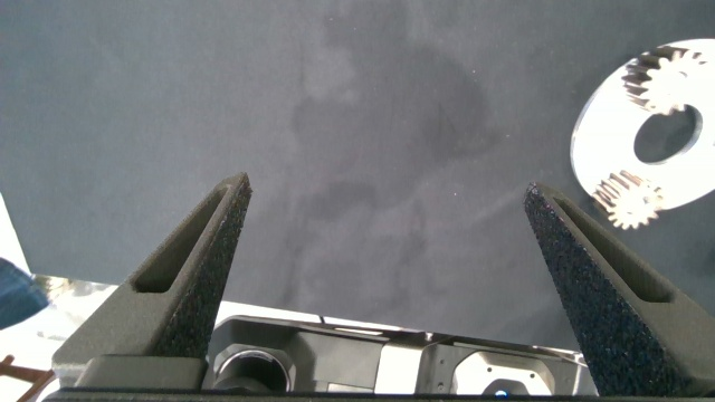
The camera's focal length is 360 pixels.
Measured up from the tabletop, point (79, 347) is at 24.9 cm.
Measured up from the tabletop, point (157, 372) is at 25.4 cm.
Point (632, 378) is 23.9 cm above the tabletop.
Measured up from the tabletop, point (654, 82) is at 2.6 cm.
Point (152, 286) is 23.1 cm above the tabletop.
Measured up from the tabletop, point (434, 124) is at 0.0 cm.
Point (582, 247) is 21.3 cm above the tabletop.
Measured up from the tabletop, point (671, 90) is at 2.6 cm.
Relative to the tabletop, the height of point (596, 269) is 22.0 cm.
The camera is 28.9 cm above the tabletop.
